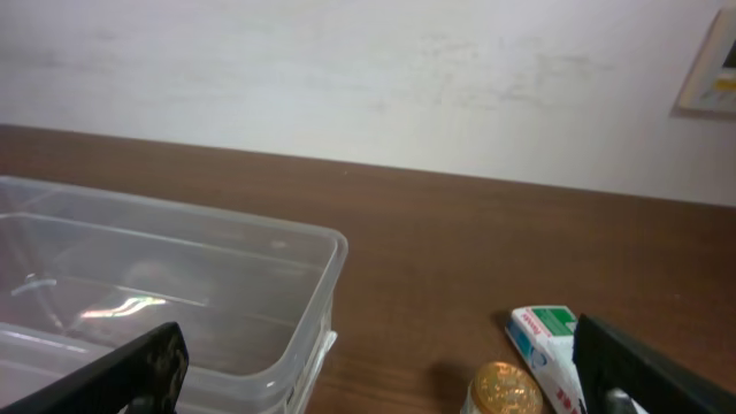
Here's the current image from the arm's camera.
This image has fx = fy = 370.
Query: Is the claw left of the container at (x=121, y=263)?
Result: No
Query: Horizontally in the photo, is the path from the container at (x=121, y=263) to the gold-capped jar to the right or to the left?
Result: right
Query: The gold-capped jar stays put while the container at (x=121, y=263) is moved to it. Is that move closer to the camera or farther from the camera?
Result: closer
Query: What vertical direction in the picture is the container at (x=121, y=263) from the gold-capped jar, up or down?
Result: up
